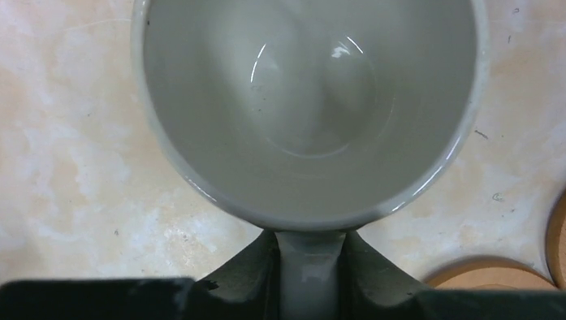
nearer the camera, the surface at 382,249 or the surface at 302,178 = The surface at 302,178
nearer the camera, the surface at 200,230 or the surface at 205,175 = The surface at 205,175
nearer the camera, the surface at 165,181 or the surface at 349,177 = The surface at 349,177
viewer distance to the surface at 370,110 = 5.9 inches
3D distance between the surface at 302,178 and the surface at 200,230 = 2.6 inches
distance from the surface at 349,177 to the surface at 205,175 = 2.1 inches
